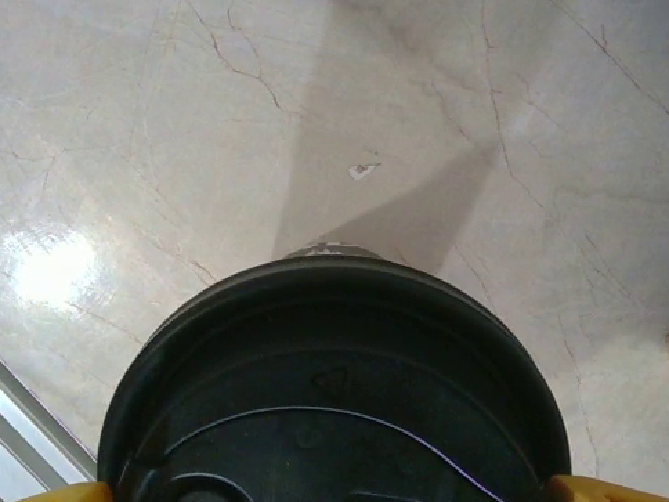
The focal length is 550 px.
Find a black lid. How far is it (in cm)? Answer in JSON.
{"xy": [332, 441], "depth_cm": 8.2}
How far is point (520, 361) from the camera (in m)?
0.094
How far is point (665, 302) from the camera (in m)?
0.208
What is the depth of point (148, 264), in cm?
21.1
